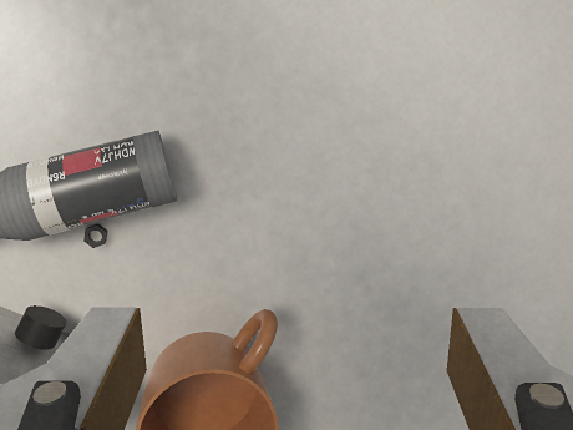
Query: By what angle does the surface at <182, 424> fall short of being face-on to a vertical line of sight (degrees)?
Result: 0
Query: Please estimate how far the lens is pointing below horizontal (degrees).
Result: 75
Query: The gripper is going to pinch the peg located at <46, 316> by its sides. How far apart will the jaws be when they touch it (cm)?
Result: 2.5
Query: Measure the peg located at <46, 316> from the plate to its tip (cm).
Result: 1.5
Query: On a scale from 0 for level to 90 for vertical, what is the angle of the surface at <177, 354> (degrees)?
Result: 86
